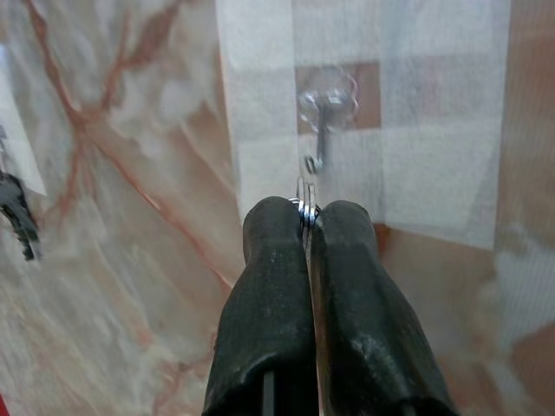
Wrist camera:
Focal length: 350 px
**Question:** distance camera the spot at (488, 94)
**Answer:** 10.2 cm

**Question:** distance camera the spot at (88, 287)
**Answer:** 29.5 cm

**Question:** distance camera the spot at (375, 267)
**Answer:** 7.0 cm

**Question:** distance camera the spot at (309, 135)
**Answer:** 13.7 cm

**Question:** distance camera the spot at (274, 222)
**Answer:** 8.9 cm

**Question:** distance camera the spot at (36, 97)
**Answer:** 23.9 cm

